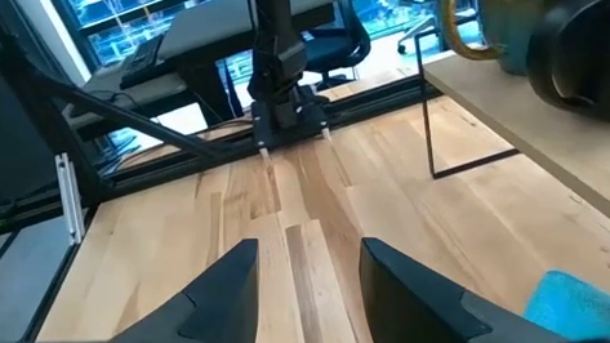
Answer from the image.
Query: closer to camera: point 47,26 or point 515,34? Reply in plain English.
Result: It looks like point 515,34 is nearer.
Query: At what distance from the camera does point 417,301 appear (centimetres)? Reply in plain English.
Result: I'd estimate 7.3 cm.
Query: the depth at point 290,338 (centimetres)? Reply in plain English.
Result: I'd estimate 39.0 cm.
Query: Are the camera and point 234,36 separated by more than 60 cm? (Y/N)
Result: Y
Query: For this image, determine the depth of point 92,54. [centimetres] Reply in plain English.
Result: It's about 337.8 cm away.
